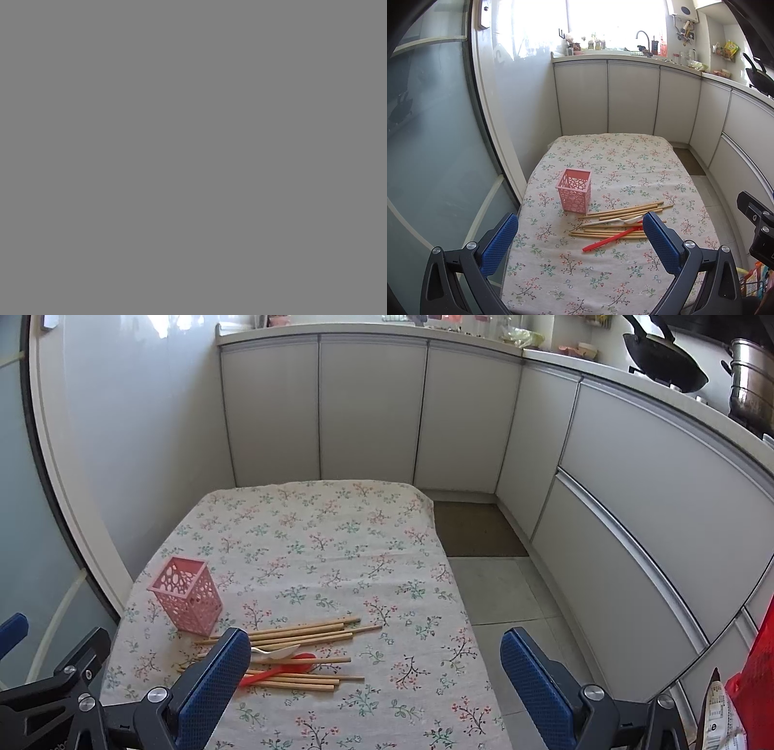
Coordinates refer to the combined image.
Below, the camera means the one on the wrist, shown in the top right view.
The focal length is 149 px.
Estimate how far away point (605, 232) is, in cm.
35.5
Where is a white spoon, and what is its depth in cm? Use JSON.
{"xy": [627, 221], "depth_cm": 36.0}
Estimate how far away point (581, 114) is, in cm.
115.7
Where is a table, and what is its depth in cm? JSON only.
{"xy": [580, 279], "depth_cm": 26.7}
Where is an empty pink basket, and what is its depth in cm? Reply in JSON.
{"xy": [575, 191], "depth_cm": 35.1}
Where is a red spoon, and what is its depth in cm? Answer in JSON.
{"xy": [611, 239], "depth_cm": 33.3}
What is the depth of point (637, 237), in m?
0.332
